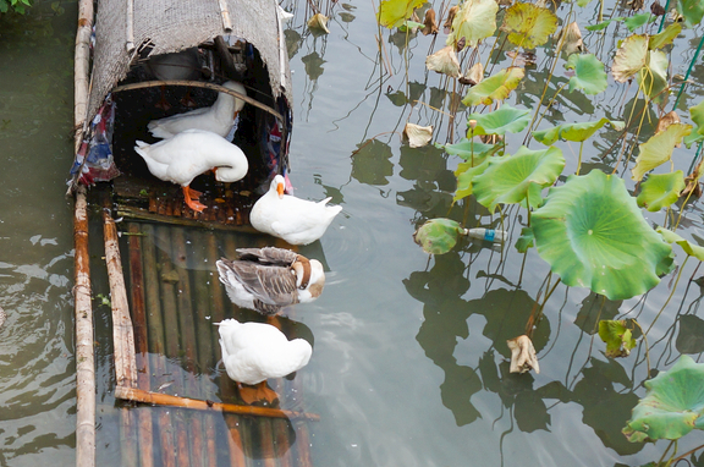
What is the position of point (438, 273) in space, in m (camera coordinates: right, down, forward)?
(0.69, 0.32, 5.75)

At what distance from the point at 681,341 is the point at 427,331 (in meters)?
1.94

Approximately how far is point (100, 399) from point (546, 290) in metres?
3.33

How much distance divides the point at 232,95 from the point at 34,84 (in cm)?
236

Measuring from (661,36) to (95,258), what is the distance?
4.82 metres

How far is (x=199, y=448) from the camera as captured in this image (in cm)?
417

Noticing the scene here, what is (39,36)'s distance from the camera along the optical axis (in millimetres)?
8036

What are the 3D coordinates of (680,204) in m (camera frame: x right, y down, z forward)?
(3.01, -0.27, 6.48)

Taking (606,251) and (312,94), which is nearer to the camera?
(606,251)

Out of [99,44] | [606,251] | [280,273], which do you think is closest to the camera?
[606,251]

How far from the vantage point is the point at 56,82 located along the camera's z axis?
24.2 feet

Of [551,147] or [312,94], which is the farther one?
[312,94]

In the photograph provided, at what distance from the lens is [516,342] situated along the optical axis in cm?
483

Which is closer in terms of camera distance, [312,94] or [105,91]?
[105,91]

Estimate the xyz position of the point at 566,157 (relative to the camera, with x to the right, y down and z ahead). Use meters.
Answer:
(2.16, -0.76, 7.27)

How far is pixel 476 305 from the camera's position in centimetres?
553

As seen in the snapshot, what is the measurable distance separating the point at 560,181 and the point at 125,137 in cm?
392

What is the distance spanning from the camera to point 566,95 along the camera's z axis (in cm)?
813

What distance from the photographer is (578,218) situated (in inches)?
166

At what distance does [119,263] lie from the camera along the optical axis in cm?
514

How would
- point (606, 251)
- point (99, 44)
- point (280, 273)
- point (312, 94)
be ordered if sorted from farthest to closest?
point (312, 94) > point (99, 44) > point (280, 273) > point (606, 251)

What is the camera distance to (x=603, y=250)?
4.13m

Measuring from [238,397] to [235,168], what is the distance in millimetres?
2013
